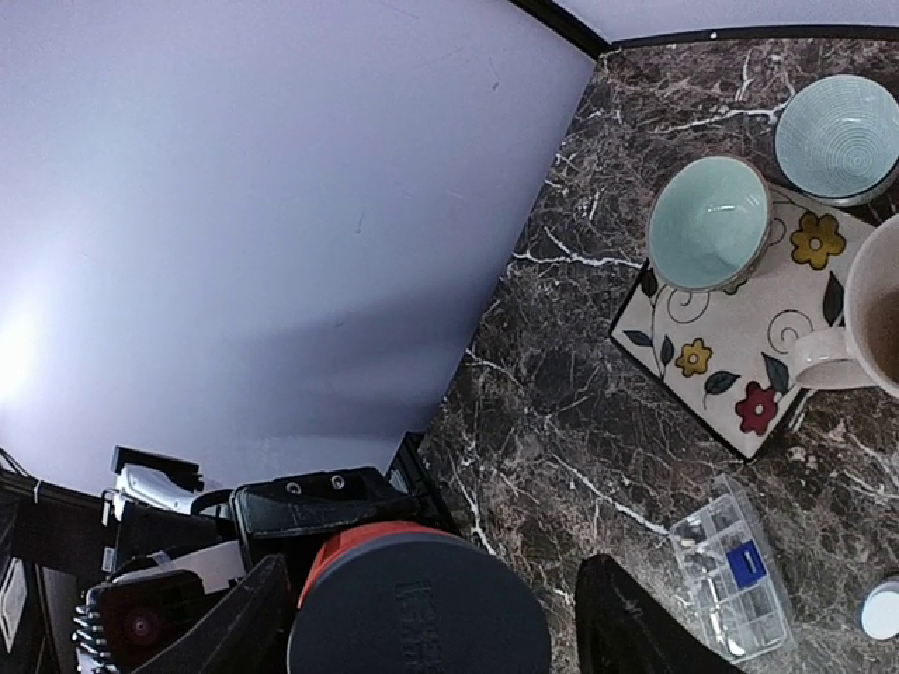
When the blue bowl at column 829, row 134 and the flowered plate at column 717, row 347 are compared, the object farther from the robot's fingertips is the blue bowl.
Between the teal bowl at column 710, row 218 and the mug, the object the gripper's fingertips would have to travel farther to reach is the teal bowl.
